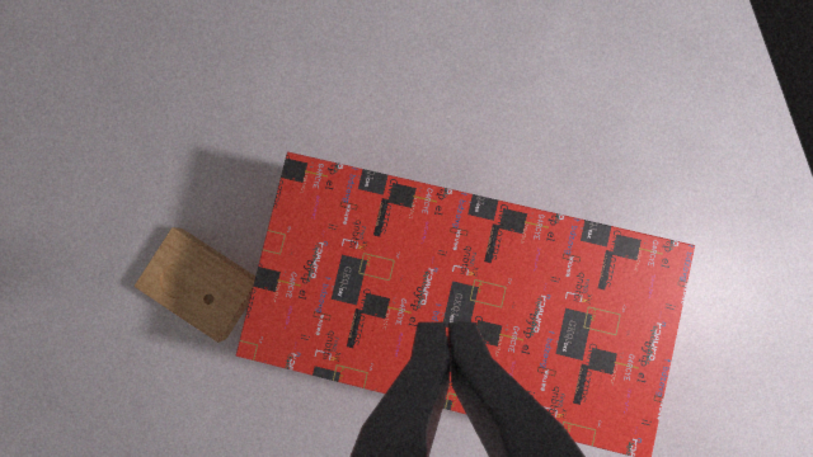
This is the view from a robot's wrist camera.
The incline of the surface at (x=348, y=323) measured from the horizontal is 0 deg.
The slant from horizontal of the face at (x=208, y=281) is 0 deg.
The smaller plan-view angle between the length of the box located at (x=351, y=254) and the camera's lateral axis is 13 deg.
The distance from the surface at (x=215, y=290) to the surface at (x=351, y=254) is 0.11 m.
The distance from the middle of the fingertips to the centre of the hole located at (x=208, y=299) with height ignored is 0.14 m.
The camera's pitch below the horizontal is 86 deg.
